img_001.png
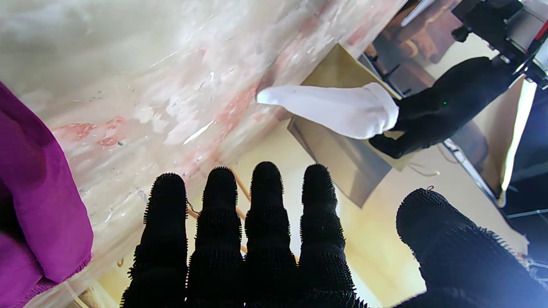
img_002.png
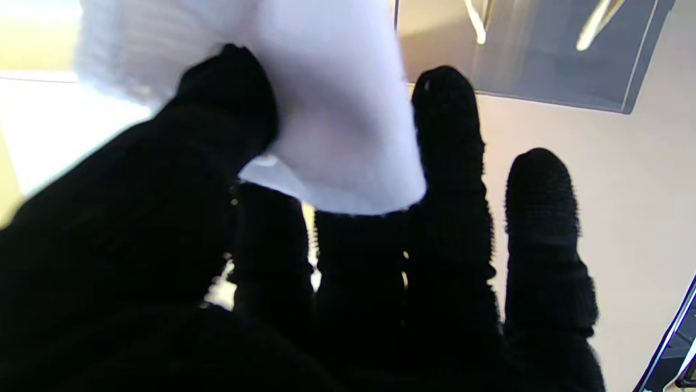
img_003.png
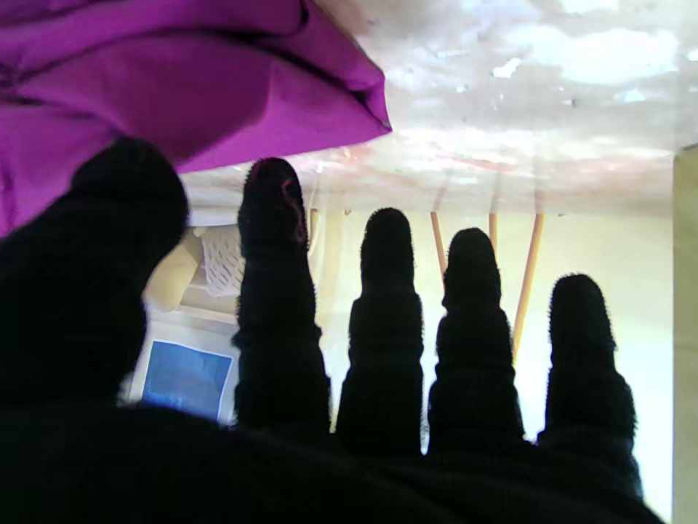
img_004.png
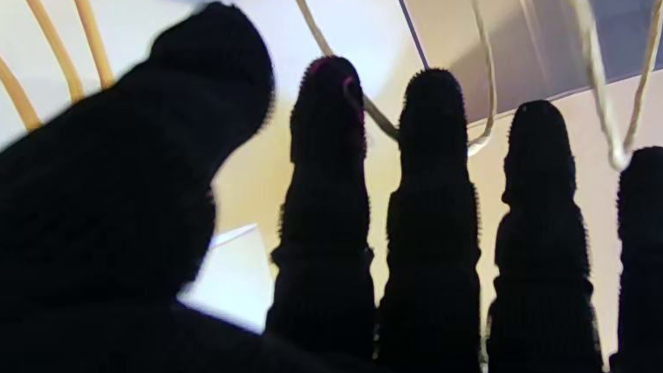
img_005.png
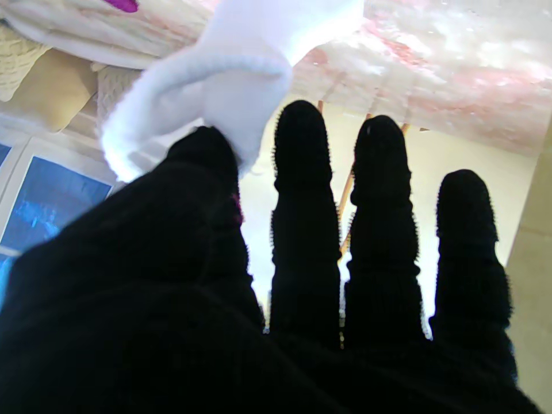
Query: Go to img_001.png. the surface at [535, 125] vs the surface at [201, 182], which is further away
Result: the surface at [535, 125]
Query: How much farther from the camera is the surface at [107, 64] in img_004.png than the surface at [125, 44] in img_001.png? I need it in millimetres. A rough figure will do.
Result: 372mm
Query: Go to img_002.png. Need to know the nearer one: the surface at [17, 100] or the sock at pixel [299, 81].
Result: the sock at pixel [299, 81]
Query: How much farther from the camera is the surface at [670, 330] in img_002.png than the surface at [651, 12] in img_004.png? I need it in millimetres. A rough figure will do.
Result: 204mm
